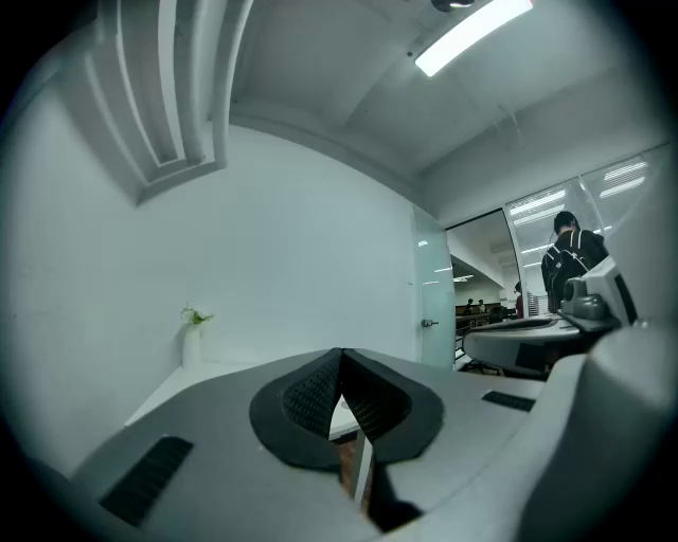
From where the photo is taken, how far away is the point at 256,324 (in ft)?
2.72

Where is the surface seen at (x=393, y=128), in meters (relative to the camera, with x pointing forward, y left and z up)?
(1.677, -0.726, 1.923)

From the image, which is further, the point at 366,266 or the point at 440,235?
the point at 440,235

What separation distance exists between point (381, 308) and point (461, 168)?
8.080 feet

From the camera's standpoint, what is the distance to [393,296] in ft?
4.42

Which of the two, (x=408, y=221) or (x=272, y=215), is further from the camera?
(x=408, y=221)

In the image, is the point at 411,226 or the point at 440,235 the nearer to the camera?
the point at 411,226

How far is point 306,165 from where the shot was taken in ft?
3.95

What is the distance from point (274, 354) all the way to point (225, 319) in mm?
346

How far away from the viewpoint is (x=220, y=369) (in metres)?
0.63

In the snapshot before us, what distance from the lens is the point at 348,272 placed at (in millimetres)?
1181

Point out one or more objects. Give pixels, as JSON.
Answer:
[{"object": "person", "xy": [566, 254]}]

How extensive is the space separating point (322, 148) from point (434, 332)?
2361 mm

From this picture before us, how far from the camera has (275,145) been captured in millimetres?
1103

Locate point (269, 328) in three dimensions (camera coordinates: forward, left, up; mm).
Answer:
(857, 407, -338)

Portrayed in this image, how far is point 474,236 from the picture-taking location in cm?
257.3

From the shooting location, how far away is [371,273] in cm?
127.9

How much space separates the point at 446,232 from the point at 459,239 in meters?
0.75
